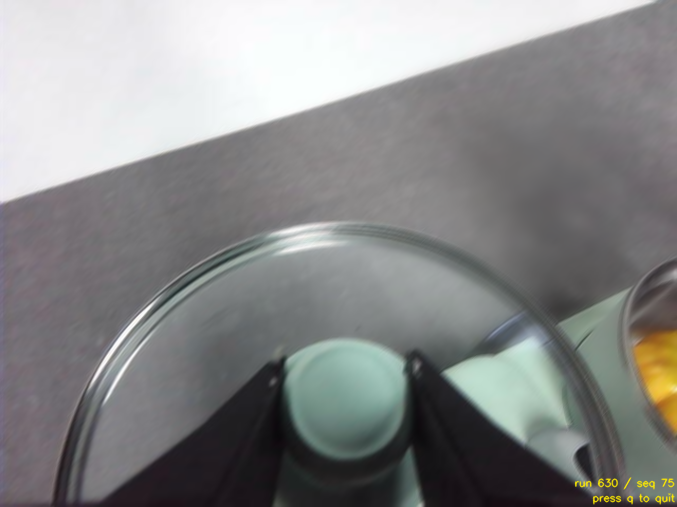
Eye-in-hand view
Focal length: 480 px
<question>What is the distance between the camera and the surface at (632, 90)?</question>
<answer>0.628m.</answer>
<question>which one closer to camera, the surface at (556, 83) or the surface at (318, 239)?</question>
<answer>The surface at (318, 239).</answer>
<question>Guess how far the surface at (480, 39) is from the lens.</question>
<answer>0.648m.</answer>
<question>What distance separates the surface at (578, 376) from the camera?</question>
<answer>0.149m.</answer>
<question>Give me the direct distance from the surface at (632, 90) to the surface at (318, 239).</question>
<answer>0.626m.</answer>
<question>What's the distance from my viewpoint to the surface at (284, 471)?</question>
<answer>0.108m.</answer>
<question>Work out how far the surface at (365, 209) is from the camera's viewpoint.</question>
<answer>0.507m.</answer>
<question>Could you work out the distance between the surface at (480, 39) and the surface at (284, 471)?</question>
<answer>0.665m.</answer>
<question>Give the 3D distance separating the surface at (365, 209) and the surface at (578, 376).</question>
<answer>0.371m.</answer>
